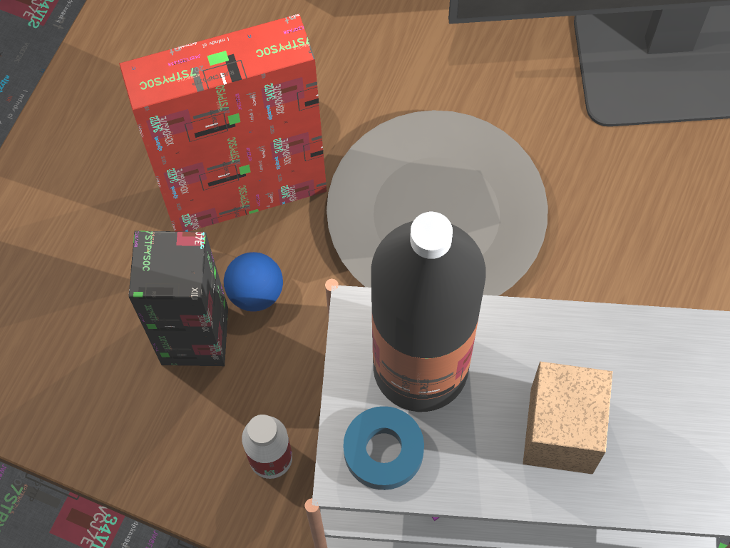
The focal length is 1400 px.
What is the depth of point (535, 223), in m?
1.61
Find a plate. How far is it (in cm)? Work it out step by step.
Location: (444, 181)
Edge pixels: (328, 193), (546, 208)
Size in the image = √((546 − 328)² + (208 − 193)²) = 219 px
Physical size ≈ 25.4 cm
Distance from the camera = focal length × physical size / size in the image = 1400 × 25.4 / 219 = 162.4 cm
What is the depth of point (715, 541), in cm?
135.3
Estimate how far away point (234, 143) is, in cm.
147.3
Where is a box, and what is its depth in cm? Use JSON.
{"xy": [179, 297], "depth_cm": 137.2}
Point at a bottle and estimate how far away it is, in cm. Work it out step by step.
Location: (267, 447)
Edge pixels: (245, 451), (288, 441)
Size in the image = √((288 − 245)² + (451 − 441)²) = 44 px
Physical size ≈ 4.6 cm
Distance from the camera = focal length × physical size / size in the image = 1400 × 4.6 / 44 = 146.4 cm
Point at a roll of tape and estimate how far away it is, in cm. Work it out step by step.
Location: (392, 427)
Edge pixels: (383, 406), (383, 489)
Size in the image = 489 − 406 = 83 px
Physical size ≈ 7.5 cm
Distance from the camera = focal length × physical size / size in the image = 1400 × 7.5 / 83 = 126.5 cm
